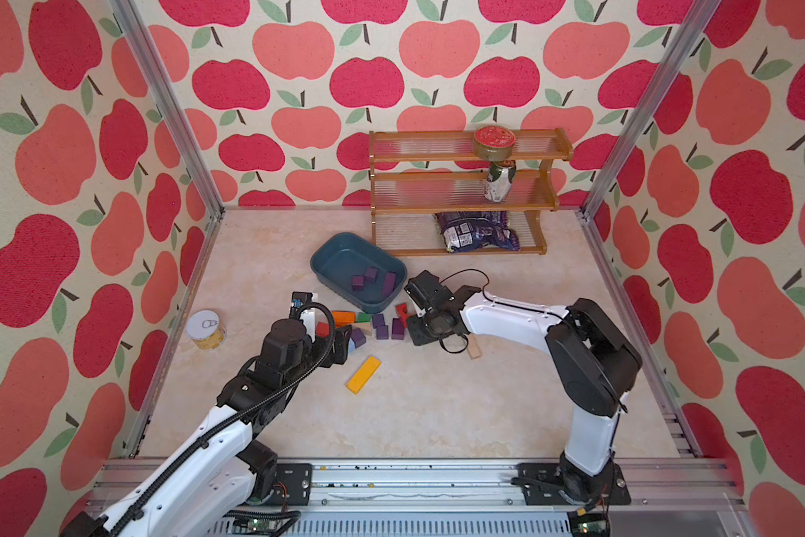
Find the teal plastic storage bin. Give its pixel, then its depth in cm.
(350, 265), 108.7 cm
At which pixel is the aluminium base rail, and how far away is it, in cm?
(425, 505), 73.8 cm
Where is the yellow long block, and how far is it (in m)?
(363, 375), 0.892 m
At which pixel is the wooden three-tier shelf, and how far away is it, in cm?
(434, 193), 122.0 cm
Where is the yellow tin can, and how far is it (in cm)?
(205, 326), 91.2 cm
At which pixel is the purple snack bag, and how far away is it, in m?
(461, 231), 1.073 m
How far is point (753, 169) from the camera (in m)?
0.712
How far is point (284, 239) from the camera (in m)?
1.157
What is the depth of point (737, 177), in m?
0.749
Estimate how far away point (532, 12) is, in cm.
85.5
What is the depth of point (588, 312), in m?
0.522
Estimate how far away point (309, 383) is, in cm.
88.6
